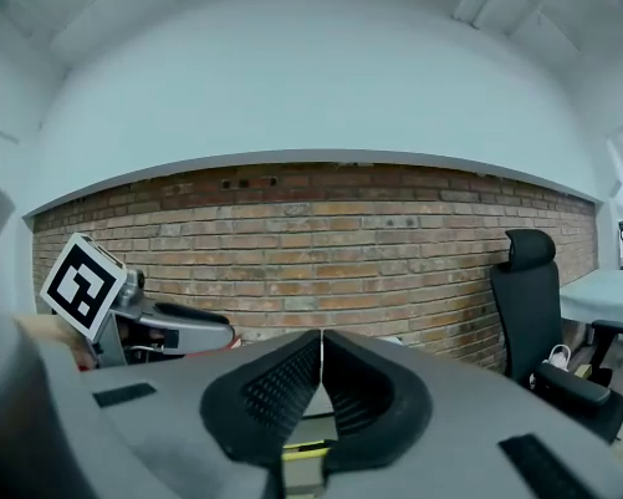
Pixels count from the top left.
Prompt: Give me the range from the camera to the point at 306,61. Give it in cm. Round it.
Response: 53cm

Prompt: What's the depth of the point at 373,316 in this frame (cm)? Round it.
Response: 66cm

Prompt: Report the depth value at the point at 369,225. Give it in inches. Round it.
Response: 26in

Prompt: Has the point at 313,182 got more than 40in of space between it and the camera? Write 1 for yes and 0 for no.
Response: 0

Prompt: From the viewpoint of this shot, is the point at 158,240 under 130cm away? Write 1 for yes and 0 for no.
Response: 1

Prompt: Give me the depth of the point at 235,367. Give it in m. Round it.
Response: 0.07m

